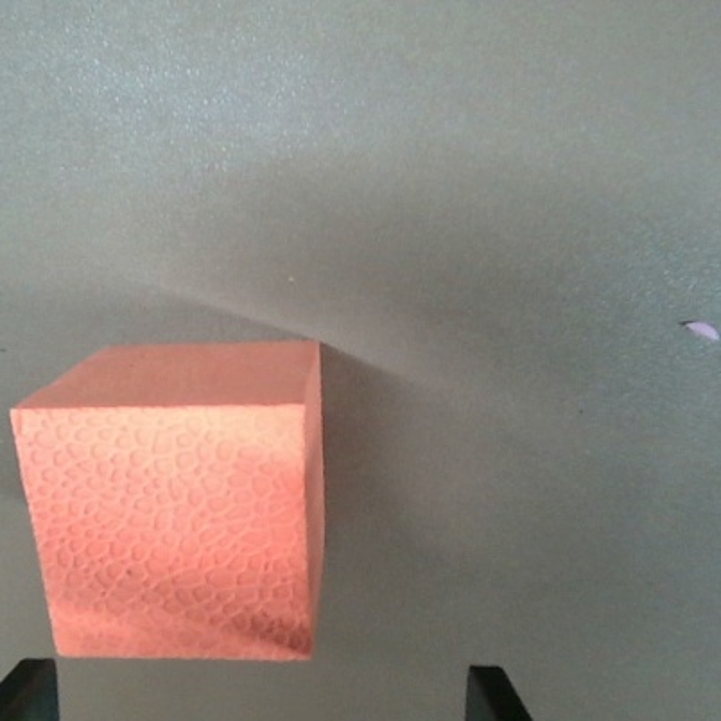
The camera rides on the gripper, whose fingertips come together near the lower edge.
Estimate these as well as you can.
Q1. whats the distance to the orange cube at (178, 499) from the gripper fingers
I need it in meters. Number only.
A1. 0.057

